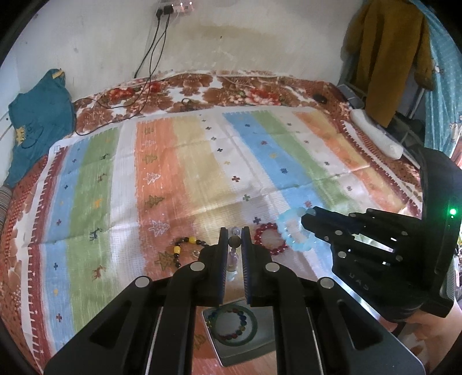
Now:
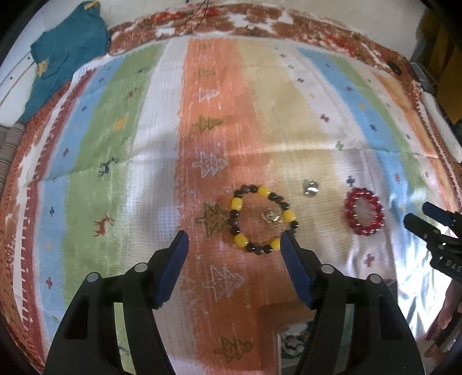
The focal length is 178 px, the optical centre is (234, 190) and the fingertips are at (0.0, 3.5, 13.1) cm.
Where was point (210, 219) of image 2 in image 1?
[163, 261]
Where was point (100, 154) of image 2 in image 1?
[88, 225]
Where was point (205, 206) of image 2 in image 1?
[159, 254]
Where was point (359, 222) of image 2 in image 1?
[267, 247]
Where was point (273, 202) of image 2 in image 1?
[199, 245]
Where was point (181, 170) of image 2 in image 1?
[142, 234]
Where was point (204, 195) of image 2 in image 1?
[158, 247]
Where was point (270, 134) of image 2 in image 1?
[194, 202]
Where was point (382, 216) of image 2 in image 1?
[290, 238]
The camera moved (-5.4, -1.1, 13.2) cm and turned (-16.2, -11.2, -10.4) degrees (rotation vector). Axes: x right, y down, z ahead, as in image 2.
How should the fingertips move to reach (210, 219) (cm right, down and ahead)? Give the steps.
Same point in image 1: (163, 261)
Lens distortion: too large to triangulate
Depth by eye: about 18.8 cm
Right of the camera: about -2.6 cm
Down from the camera: about 3.2 cm
Offset = (right, down, depth) - fingertips = (-2.6, 3.2, 18.8) - (0.0, 3.5, 13.1) = (-2.6, -0.3, 5.7) cm
Would the fingertips close on that exact spot? no
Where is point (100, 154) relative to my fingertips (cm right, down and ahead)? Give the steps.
Same point in image 1: (88, 225)
Lens distortion: too large to triangulate
Depth by eye: about 20.6 cm
Right of the camera: about -20.0 cm
Down from the camera: about -5.4 cm
Offset = (right, down, depth) - fingertips = (-20.0, -5.4, 20.6) - (0.0, 3.5, 13.1) = (-20.0, -8.9, 7.5) cm
Would the fingertips close on that exact spot? no
